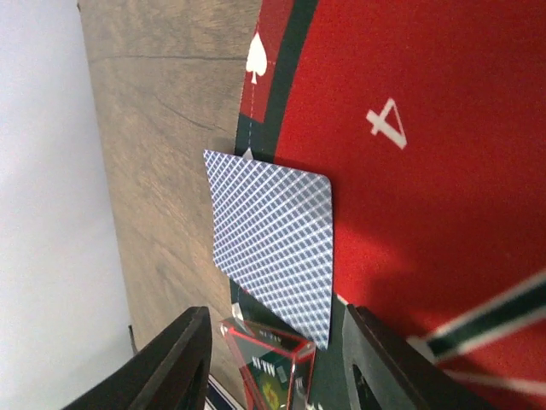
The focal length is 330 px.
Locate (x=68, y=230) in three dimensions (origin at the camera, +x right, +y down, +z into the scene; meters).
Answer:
(-0.313, 0.039, 0.510)

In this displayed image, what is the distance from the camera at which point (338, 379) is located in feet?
0.38

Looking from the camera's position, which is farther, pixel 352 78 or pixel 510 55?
pixel 352 78

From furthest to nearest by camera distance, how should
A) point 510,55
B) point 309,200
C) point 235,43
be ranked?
point 235,43, point 309,200, point 510,55

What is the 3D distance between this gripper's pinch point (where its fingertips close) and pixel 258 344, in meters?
0.06

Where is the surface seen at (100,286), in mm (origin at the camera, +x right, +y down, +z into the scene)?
(-297, 142, 575)

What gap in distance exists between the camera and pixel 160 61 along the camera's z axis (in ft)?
0.66

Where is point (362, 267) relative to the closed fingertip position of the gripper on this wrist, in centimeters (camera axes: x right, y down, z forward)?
(2.5, -1.6, 0.1)

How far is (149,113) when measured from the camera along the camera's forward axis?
0.24 meters

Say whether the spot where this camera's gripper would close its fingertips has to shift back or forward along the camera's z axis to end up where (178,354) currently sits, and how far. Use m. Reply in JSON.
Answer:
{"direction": "back", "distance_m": 0.029}

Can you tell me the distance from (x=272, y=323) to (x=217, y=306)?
0.07 meters

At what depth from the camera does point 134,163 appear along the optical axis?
1.018 feet

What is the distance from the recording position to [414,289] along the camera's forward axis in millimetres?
83

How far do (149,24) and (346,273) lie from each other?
0.634 ft

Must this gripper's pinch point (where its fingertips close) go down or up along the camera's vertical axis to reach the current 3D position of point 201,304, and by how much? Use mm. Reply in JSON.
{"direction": "down", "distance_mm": 35}

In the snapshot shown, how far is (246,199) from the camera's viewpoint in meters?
0.14

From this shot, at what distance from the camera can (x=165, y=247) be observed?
0.28m

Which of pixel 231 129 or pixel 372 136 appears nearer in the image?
pixel 372 136

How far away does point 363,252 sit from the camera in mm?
95

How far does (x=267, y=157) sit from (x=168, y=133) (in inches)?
4.62

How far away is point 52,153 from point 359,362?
0.51m

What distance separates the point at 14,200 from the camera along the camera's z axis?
0.46 meters

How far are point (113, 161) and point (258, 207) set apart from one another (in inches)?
12.82

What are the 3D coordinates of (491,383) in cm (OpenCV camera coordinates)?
(4.8, 3.9, 7.1)

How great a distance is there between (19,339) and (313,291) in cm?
61.4

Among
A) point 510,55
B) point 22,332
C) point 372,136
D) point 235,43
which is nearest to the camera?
point 510,55

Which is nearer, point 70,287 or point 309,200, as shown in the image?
point 309,200
